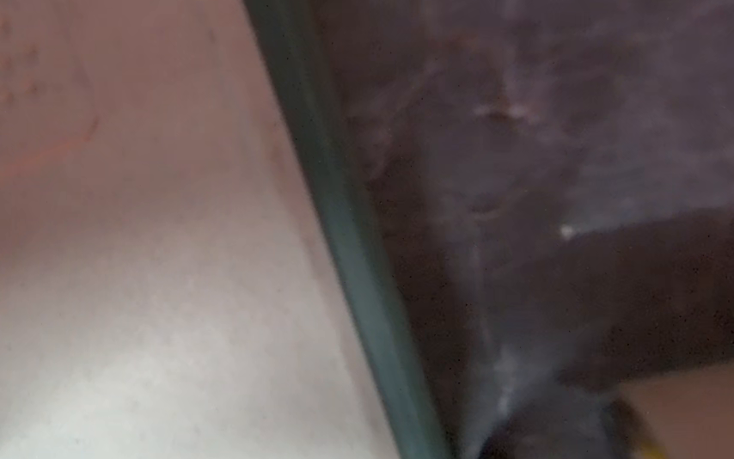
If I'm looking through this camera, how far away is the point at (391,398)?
~0.096 meters.

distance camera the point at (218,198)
~0.081 meters.

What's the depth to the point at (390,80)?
~0.077 meters.

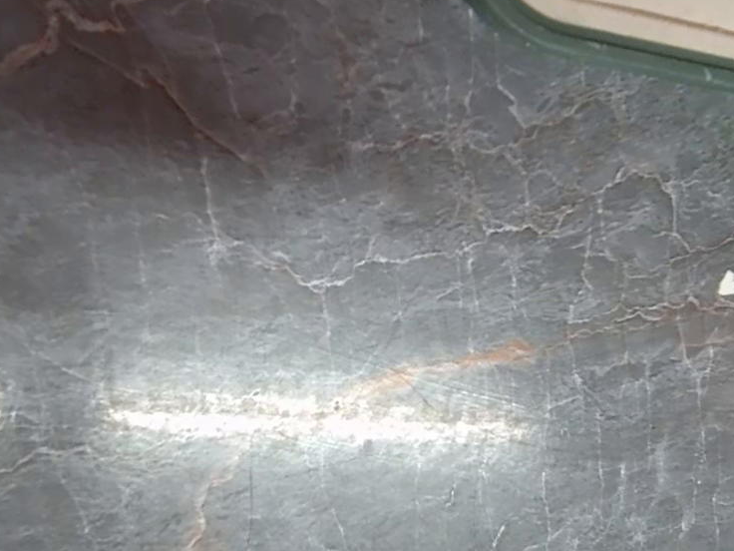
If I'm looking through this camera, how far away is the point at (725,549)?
~0.230 meters.

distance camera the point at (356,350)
~0.171 meters.

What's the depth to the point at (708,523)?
~0.224 meters.

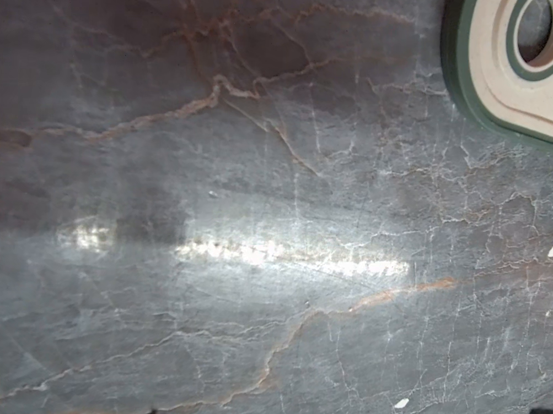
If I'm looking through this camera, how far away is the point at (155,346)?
~0.157 meters.

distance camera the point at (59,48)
~0.116 meters.

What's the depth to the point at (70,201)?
~0.132 meters.

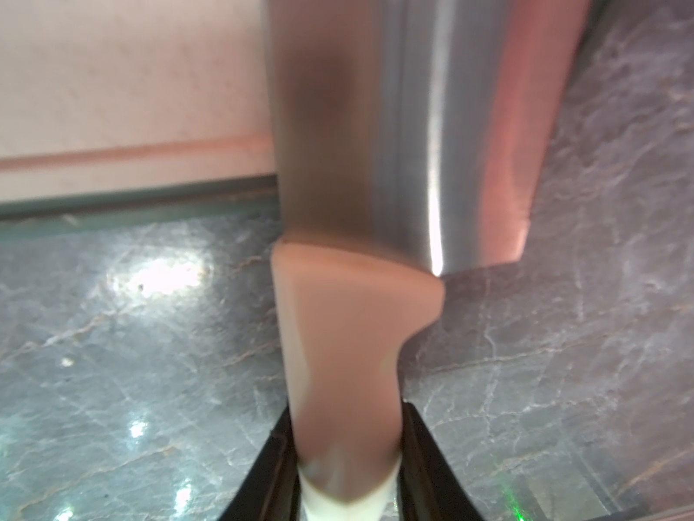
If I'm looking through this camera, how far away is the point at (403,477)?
~0.084 meters.

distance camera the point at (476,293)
~0.084 meters.

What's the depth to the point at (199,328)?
~0.075 meters.

